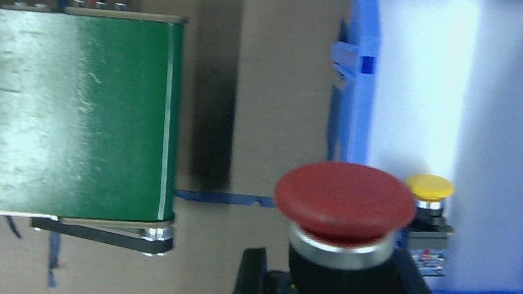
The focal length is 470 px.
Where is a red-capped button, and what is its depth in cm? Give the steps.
Pixel: (344, 202)
Edges: (275, 203), (413, 203)
Apparent span = 413 − 275 = 138 px
True span ≈ 3.9 cm
Distance from the camera = focal length × true span / apparent span = 470 × 3.9 / 138 = 13.3 cm
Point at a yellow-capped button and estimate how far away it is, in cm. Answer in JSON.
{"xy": [427, 187], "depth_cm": 37.5}
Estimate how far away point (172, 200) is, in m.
0.361
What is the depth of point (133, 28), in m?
0.334
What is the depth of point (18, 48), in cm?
33.5
